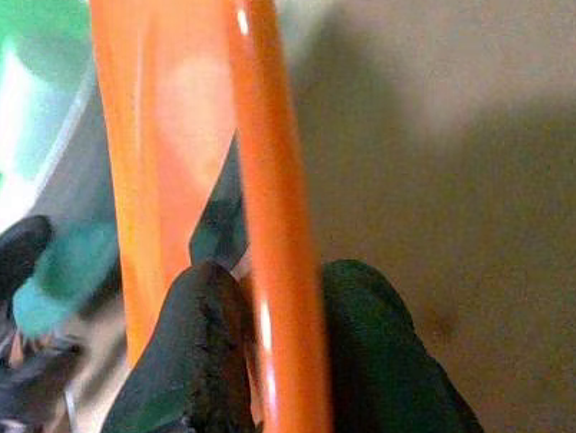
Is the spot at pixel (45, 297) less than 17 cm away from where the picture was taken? No.
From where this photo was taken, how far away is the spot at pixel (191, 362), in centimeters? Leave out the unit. 6.5
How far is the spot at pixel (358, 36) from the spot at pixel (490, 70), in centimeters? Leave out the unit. 8.1
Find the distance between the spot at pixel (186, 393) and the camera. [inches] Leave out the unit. 2.4
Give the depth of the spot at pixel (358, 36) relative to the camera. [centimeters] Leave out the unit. 25.4
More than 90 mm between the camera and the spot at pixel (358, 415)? No.
